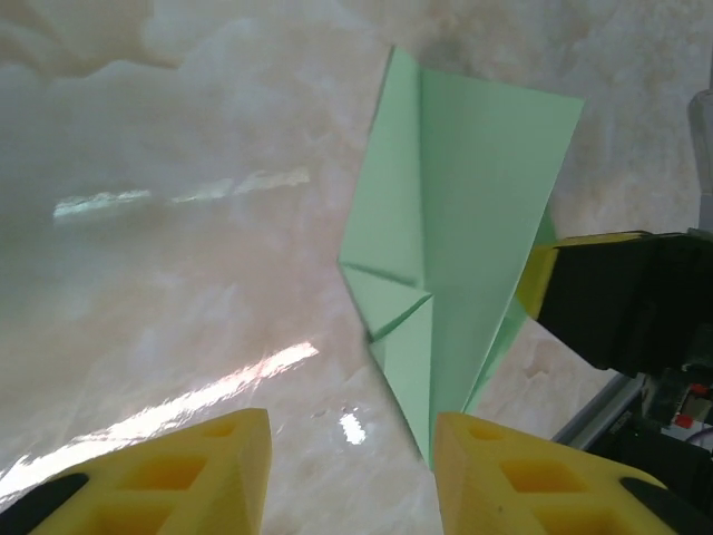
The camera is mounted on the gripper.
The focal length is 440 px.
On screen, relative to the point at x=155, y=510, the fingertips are higher.
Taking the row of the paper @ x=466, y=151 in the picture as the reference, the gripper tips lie below it.
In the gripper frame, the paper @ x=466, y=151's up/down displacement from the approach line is 3.4 centimetres up.
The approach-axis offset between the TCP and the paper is 13.1 centimetres.
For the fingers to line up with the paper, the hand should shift 5.1 centimetres right.
